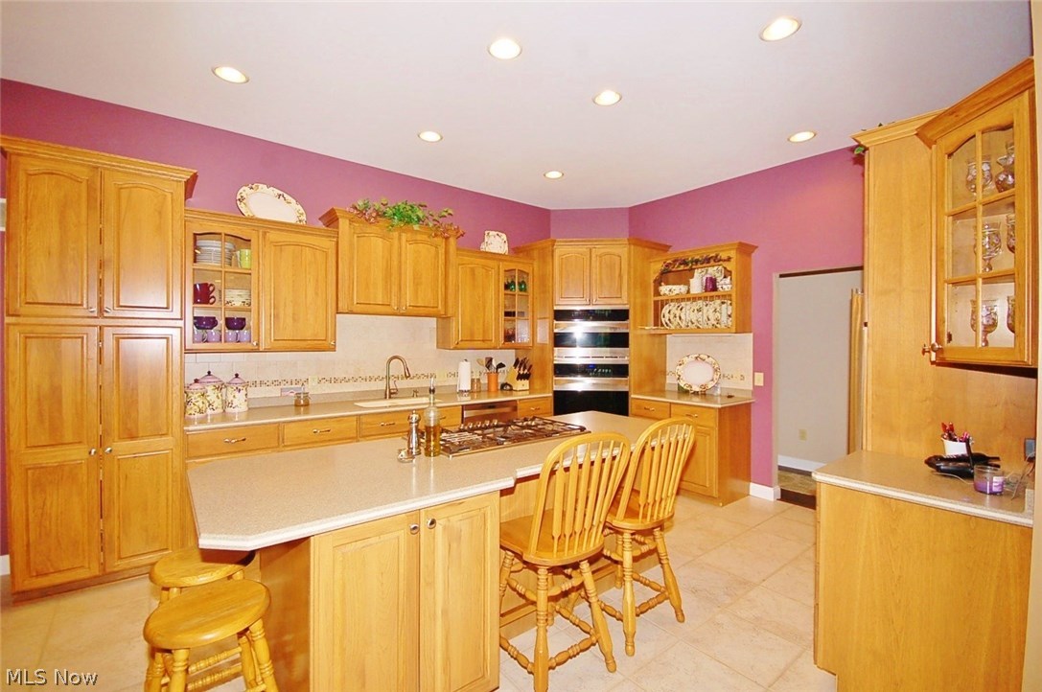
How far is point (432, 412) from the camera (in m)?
2.155
